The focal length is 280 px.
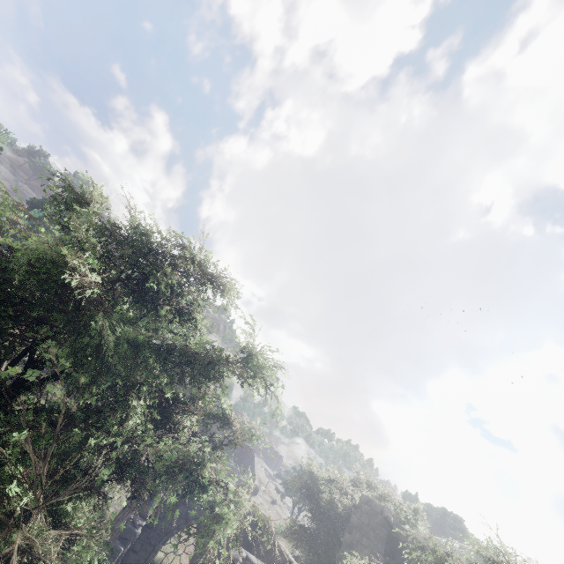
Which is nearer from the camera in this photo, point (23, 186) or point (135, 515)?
point (135, 515)

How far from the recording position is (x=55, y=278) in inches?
130

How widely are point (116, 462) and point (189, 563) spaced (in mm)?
11613

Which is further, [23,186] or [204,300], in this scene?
[23,186]

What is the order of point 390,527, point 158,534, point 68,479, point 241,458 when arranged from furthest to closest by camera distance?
point 241,458, point 390,527, point 158,534, point 68,479

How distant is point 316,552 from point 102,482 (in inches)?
764

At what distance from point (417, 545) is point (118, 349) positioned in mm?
6191

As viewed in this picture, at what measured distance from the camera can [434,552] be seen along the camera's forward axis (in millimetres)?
4824

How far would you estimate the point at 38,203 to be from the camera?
29.5 metres

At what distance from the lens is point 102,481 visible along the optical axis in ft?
12.9

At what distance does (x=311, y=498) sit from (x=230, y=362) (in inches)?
788

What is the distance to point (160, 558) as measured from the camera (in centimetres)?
1354

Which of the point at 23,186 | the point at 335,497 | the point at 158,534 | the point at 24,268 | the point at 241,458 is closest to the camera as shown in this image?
the point at 24,268

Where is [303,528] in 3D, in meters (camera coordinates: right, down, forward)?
(1.45, 16.54, 18.94)

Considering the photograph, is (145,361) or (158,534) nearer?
(145,361)

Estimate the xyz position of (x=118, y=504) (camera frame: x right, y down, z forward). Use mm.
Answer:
(-8686, 11824, 14984)

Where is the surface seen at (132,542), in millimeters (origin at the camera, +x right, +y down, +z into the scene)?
(-5061, 8823, 9555)

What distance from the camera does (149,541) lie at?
442 inches

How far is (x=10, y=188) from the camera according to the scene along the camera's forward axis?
74.8 m

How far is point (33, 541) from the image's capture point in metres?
2.24

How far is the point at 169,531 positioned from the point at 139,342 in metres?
12.3

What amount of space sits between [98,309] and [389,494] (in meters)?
20.7

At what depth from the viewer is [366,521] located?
14875mm
